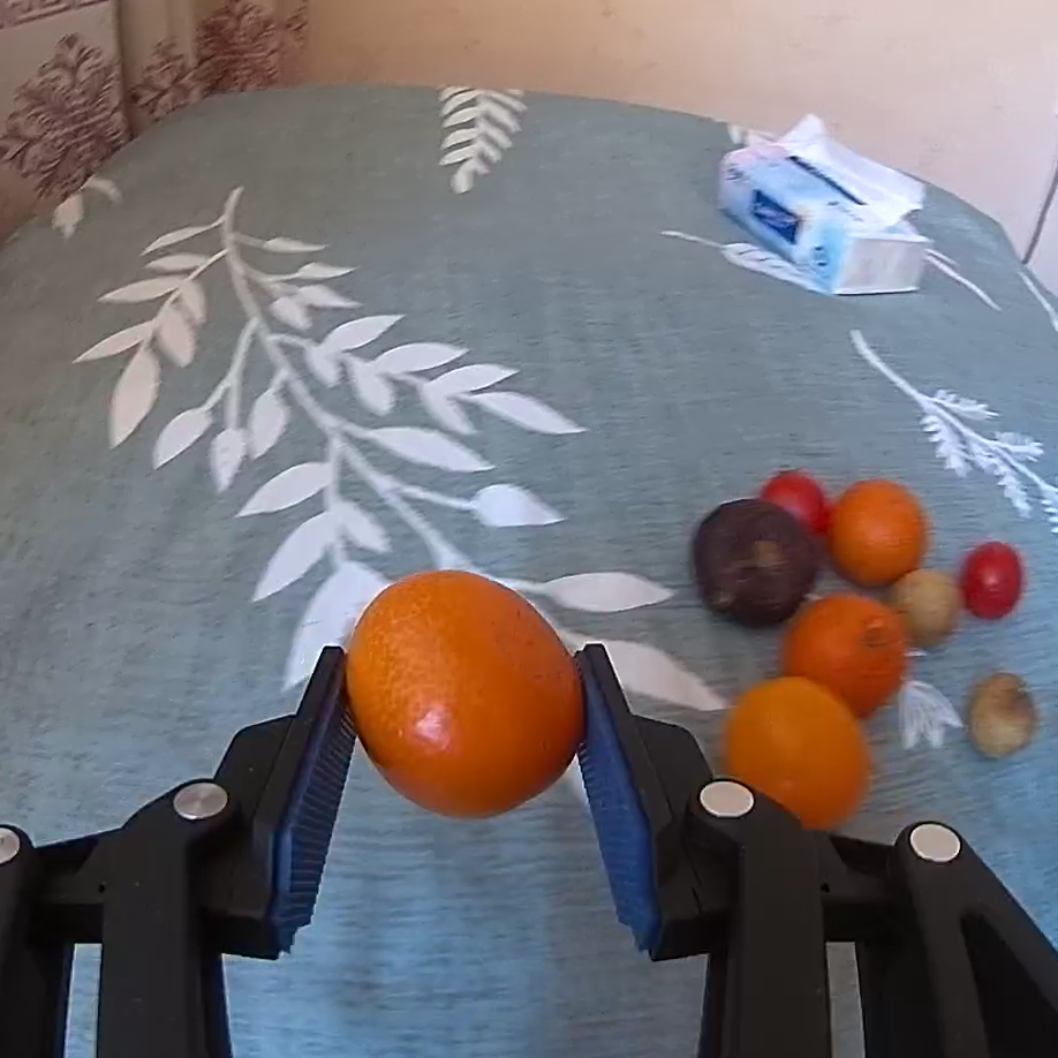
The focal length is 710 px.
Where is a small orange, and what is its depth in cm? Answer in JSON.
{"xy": [467, 709], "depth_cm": 9.4}
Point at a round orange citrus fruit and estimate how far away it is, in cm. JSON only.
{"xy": [876, 521], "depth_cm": 21.1}
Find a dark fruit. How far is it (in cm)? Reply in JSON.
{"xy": [755, 552], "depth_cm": 20.4}
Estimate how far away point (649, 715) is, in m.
0.186
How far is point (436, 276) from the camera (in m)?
0.339
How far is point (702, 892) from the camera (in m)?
0.062
